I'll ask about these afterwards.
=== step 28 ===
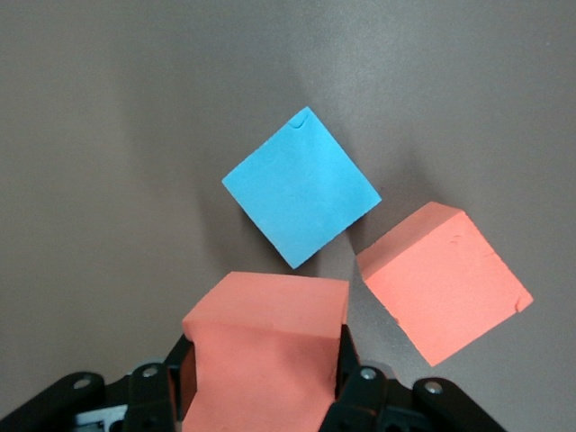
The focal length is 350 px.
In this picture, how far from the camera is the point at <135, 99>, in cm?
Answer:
24.4
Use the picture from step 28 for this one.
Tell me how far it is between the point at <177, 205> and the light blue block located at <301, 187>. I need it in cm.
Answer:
11.2
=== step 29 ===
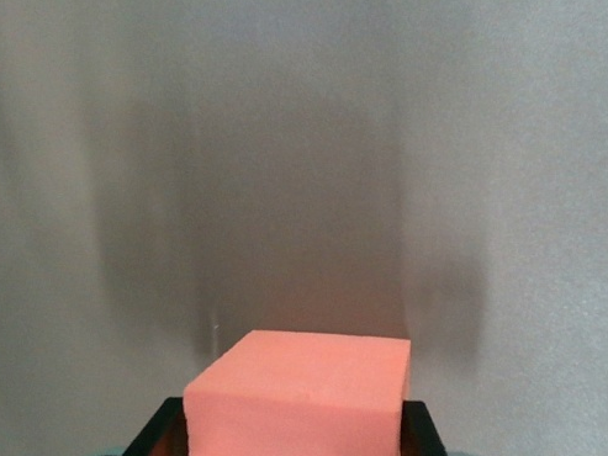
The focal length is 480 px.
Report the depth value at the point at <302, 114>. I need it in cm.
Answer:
17.7
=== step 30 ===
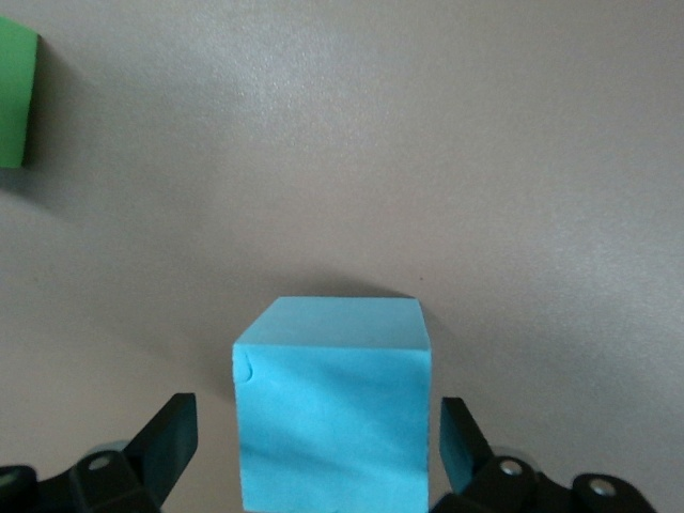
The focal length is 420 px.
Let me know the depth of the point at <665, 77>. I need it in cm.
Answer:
15.8
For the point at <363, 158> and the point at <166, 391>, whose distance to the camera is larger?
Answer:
point at <166, 391>
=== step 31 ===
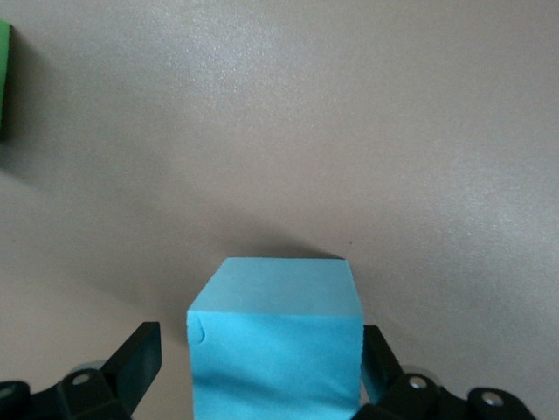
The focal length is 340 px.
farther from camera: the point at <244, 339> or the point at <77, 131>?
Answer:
point at <77, 131>
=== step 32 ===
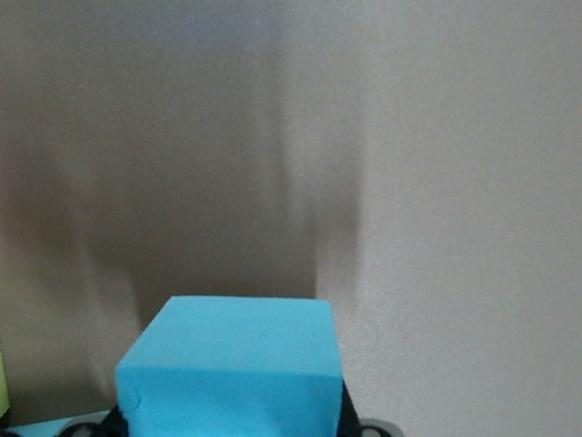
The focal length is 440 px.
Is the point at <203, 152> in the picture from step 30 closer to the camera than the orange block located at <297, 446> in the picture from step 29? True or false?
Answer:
False
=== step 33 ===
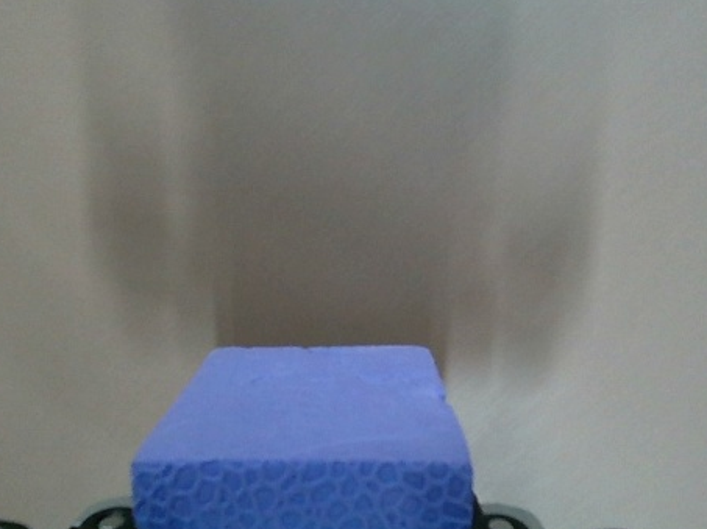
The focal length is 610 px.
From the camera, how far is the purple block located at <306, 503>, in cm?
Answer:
10.5
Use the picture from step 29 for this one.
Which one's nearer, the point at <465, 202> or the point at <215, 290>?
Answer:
point at <465, 202>
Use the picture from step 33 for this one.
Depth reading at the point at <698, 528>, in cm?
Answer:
17.9
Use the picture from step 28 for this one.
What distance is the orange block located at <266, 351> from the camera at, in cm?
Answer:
12.7
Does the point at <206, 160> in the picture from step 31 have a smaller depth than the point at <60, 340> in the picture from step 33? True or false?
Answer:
True
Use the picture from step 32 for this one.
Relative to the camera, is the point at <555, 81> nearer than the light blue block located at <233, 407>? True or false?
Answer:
False
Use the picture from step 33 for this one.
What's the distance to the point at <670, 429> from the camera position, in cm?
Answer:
17.5
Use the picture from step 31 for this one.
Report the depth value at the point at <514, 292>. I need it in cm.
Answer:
16.6
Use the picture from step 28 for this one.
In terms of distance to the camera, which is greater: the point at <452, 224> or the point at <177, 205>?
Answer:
point at <177, 205>
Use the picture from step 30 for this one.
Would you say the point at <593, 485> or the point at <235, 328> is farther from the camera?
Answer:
point at <235, 328>
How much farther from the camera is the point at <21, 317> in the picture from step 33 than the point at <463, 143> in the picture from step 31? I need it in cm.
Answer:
3.8
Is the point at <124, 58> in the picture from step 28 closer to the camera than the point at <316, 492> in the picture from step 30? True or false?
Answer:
False
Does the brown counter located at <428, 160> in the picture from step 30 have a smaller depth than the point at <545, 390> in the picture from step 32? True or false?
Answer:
True
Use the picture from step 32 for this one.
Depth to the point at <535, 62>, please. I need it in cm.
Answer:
17.4
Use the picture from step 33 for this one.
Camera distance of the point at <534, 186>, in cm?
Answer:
16.8
